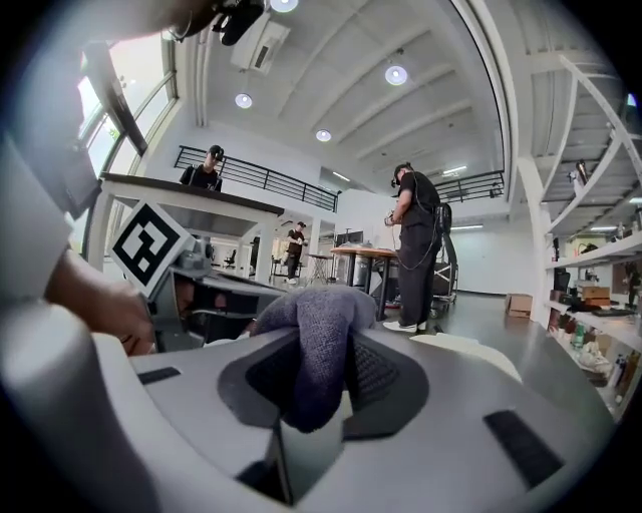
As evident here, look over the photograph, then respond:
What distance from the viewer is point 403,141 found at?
466.3 cm

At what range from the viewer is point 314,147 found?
5586mm

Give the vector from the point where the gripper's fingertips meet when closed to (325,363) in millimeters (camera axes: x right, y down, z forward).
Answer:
(9, 16, -26)

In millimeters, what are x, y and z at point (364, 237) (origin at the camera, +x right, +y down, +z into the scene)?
(1239, -408, 4258)

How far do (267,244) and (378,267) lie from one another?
2018 mm

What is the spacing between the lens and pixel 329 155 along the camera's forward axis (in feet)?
19.531

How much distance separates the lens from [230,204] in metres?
0.518

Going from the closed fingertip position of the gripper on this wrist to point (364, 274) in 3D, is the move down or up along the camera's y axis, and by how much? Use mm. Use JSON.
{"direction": "down", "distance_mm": 339}

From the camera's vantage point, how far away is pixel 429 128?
365.8 centimetres

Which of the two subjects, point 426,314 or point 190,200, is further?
point 426,314

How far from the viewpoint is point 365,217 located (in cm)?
465.4

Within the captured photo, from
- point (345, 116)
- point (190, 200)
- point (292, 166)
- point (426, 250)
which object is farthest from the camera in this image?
point (292, 166)

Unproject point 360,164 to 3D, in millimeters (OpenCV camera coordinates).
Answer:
(1911, -4309, 6708)

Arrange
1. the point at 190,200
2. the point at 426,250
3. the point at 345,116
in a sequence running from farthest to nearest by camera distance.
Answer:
the point at 345,116 > the point at 426,250 > the point at 190,200

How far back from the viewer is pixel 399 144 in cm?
488.0

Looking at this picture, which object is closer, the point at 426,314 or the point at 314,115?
the point at 426,314

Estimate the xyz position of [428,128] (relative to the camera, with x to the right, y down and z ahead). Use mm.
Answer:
(3716, -4293, 3675)

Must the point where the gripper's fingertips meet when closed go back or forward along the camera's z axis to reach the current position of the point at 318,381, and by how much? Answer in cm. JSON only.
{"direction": "back", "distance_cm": 2.8}

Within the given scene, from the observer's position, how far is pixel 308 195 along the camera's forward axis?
5663 millimetres

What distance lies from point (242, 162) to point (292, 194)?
6.818ft

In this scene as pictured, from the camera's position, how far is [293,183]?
5323 millimetres

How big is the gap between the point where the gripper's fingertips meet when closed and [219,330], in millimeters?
106

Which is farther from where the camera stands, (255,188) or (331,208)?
(331,208)

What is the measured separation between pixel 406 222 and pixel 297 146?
5.992m

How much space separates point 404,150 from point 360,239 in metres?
4.538

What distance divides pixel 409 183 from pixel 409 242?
1.688ft

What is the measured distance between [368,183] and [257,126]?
5.678m
